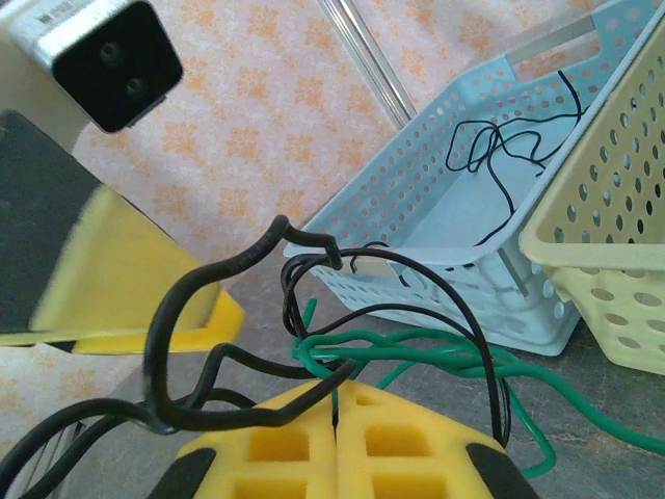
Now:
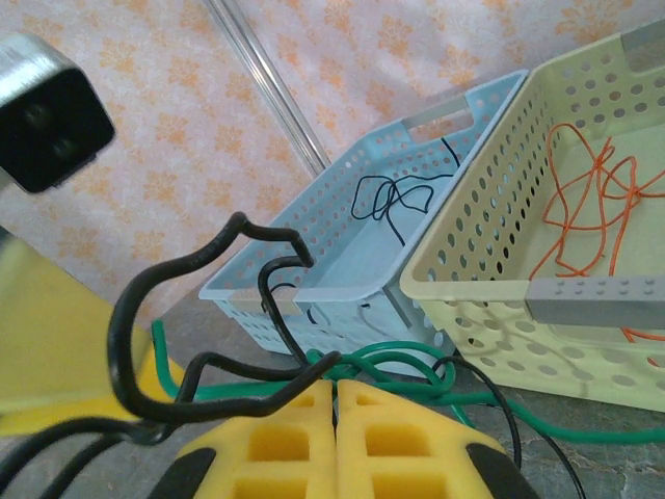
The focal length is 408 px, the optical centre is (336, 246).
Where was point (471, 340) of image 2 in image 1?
[607, 315]
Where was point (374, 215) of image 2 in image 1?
[469, 167]
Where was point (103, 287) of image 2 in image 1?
[194, 242]
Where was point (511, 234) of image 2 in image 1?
[657, 185]
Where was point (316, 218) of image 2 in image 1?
[404, 171]
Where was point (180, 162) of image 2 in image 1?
[261, 117]
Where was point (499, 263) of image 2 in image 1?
[640, 221]
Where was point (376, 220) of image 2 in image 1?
[471, 173]
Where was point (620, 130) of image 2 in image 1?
out of view
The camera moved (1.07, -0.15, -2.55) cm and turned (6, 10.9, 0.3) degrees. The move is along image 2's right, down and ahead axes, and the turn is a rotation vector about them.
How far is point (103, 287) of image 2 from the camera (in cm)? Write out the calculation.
Match in image 1: (194, 242)
Lens distortion: small
Corrected for the turn = (194, 242) rotated by (-6, -10.9, -0.3) degrees = (99, 288)
Disparity in x = 99 - 103 = -4 px, too small to triangulate
Depth by eye ≈ 60.6 cm
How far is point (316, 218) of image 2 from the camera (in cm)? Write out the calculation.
Match in image 1: (404, 171)
Lens distortion: small
Corrected for the turn = (404, 171) rotated by (-6, -10.9, -0.3) degrees = (325, 215)
Disparity in x = 325 - 316 = 9 px, too small to triangulate
Depth by eye ≈ 43.5 cm
